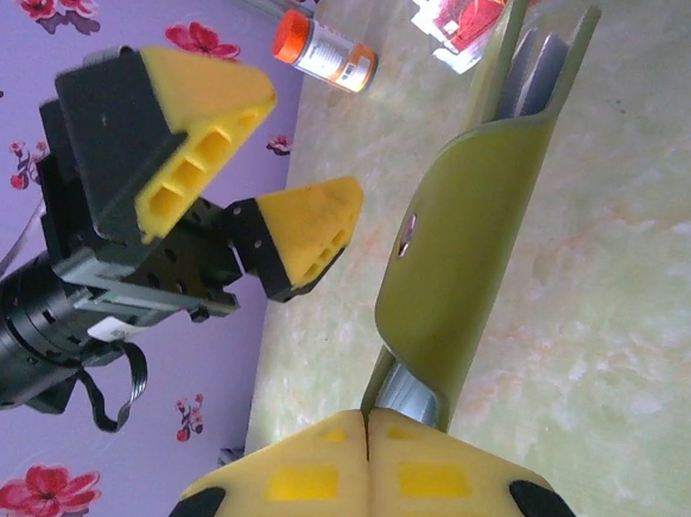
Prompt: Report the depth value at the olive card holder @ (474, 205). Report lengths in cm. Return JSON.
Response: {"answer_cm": 9.5}

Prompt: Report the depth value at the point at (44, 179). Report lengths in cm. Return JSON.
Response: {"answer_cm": 15.0}

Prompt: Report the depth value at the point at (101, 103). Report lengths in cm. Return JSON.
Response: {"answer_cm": 14.2}

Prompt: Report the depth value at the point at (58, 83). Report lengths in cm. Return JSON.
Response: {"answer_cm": 14.9}

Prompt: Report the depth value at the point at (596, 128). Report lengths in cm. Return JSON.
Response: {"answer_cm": 27.2}

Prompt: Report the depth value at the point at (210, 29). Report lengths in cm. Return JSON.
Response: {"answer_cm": 74.1}

